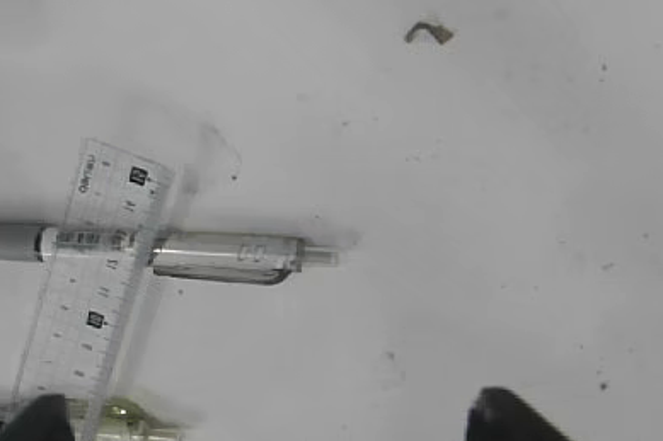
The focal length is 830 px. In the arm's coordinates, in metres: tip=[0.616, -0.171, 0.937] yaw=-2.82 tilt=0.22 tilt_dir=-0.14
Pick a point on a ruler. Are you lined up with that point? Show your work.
Ruler: at (101, 281)
Spot straight below the gripper: (345, 172)
Gap right in the picture ≈ -0.078 m
Gap up in the picture ≈ -0.037 m
Picture right, in the arm's axes = (cos(yaw), sin(yaw)) = (cos(-2.82), sin(-2.82)) = (-0.949, -0.316)
Picture up, in the arm's axes = (-sin(yaw), cos(yaw)) = (0.316, -0.949)
Move = gap right × picture right + gap up × picture up = -0.078 × (-0.949, -0.316) + (-0.037) × (0.316, -0.949) = (0.062, 0.060) m
New position = tip + move = (0.616, -0.171) + (0.062, 0.060) = (0.678, -0.111) m
Distance to move = √(0.062² + 0.060²) = 0.086 m
Lined up (within 0.02 m)? 0.086 ≥ 0.02, so no
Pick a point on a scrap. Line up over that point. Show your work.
Scrap: at (438, 33)
Spot straight below the gripper: (345, 172)
Gap right in the picture ≈ 0.026 m
Gap up in the picture ≈ 0.042 m
Picture right, in the arm's axes = (cos(yaw), sin(yaw)) = (cos(-2.82), sin(-2.82)) = (-0.949, -0.316)
Picture up, in the arm's axes = (-sin(yaw), cos(yaw)) = (0.316, -0.949)
Move = gap right × picture right + gap up × picture up = 0.026 × (-0.949, -0.316) + 0.042 × (0.316, -0.949) = (-0.011, -0.048) m
New position = tip + move = (0.616, -0.171) + (-0.011, -0.048) = (0.605, -0.219) m
Distance to move = √((-0.011)² + (-0.048)²) = 0.049 m
Lined up already (within 0.02 m)? 0.049 ≥ 0.02, so no
